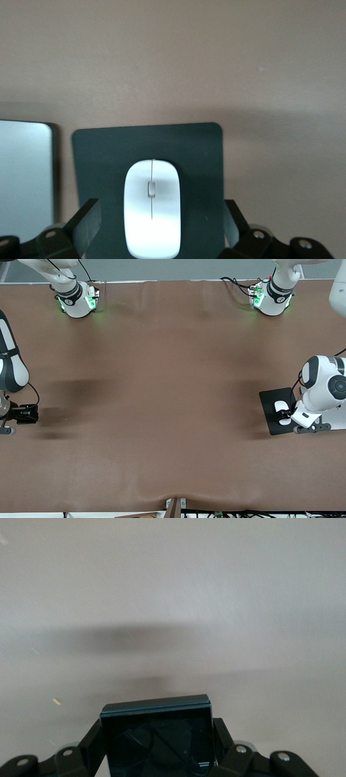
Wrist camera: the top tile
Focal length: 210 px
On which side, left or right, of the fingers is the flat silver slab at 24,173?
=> The answer is left.
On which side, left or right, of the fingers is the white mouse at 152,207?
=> The answer is left.
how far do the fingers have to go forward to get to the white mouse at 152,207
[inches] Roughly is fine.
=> Approximately 2 inches.
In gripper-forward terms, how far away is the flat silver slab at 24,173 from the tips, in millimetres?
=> 56 millimetres.
